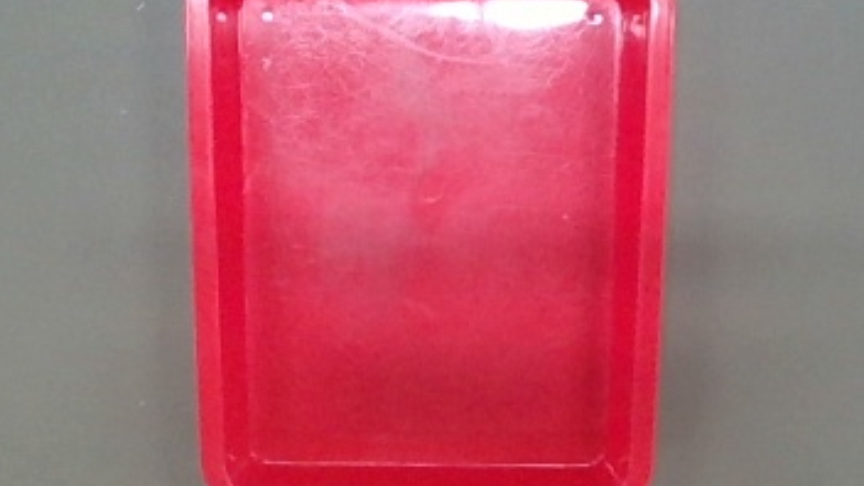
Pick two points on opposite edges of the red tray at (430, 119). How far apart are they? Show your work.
Real size ≈ 26.2 cm
Edge pixels: (195, 228), (664, 233)
Apparent size = √((664 - 195)² + (233 - 228)²) = 469 px
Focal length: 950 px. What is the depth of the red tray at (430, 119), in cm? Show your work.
Distance = focal length · real size / apparent size = 950 · 26.2 / 469 = 53.1 cm
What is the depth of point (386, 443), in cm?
57.9
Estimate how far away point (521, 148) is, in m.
0.550
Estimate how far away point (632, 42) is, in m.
0.534
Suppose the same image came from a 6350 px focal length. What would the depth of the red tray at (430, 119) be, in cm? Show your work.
Distance = focal length · real size / apparent size = 6350 · 26.2 / 469 = 354.7 cm
